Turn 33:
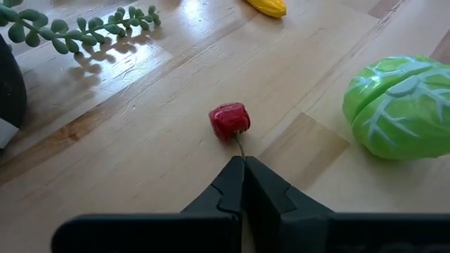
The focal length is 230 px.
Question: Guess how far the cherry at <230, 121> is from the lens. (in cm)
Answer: Maybe 11 cm.

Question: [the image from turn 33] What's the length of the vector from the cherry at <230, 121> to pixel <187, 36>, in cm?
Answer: It comes to 10 cm.

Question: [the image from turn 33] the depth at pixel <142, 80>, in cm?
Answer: Depth: 15 cm.

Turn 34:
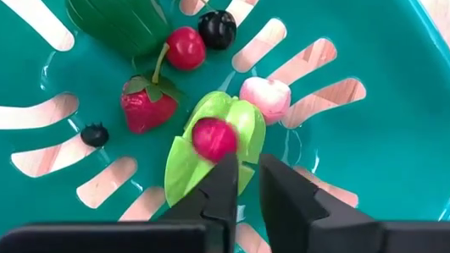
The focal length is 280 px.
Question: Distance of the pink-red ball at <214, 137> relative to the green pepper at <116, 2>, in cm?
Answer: Approximately 8 cm.

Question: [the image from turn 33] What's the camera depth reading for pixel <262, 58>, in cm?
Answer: 16 cm from the camera.

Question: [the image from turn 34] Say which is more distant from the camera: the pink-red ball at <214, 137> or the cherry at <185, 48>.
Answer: The cherry is further.

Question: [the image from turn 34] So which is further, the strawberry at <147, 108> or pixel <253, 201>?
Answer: The more distant is pixel <253, 201>.

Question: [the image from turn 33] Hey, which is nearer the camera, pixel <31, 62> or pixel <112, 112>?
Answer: Pixel <112, 112>.

